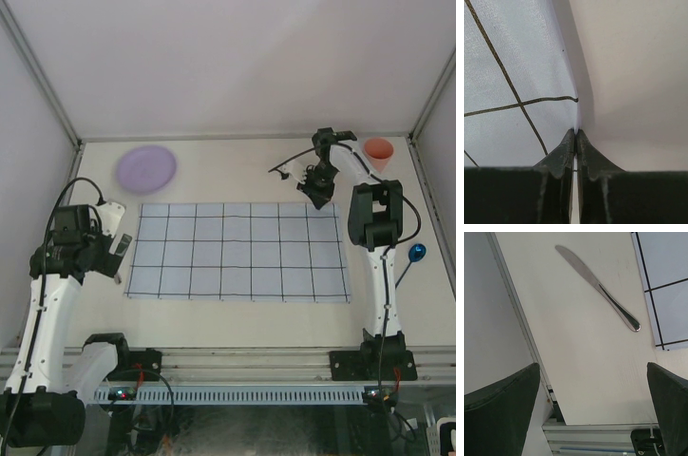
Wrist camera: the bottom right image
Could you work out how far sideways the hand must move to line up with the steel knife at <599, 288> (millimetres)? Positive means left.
-9
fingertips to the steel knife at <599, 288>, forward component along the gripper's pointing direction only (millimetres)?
170
